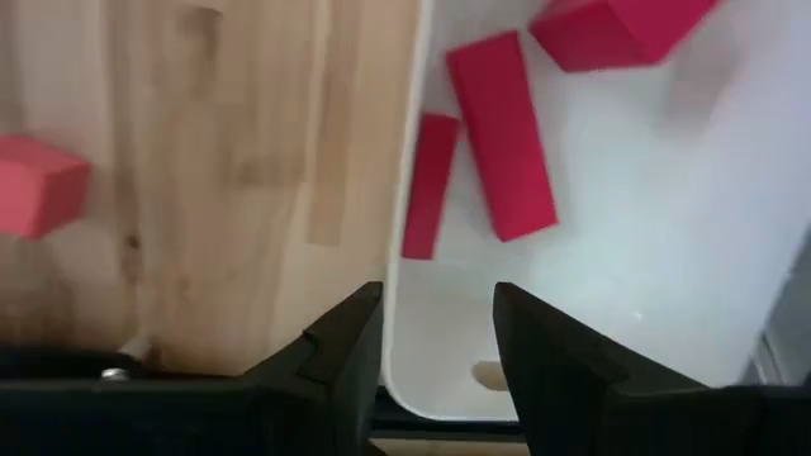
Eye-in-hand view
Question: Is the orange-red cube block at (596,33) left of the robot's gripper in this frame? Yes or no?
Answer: no

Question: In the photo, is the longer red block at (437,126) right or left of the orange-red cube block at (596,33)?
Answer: left

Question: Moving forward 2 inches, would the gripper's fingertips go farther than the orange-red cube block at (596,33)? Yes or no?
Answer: no

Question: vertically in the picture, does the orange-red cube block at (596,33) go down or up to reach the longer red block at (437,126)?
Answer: down

